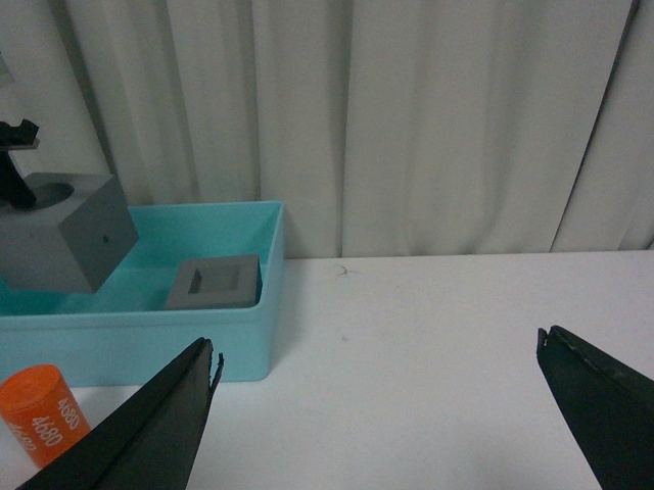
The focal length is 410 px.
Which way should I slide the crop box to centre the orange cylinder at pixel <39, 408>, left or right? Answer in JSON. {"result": "left"}
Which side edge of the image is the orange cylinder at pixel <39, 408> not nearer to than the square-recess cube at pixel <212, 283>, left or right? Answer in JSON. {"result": "right"}
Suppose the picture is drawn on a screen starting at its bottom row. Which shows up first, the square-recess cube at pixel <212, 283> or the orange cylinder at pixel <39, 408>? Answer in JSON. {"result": "the orange cylinder"}
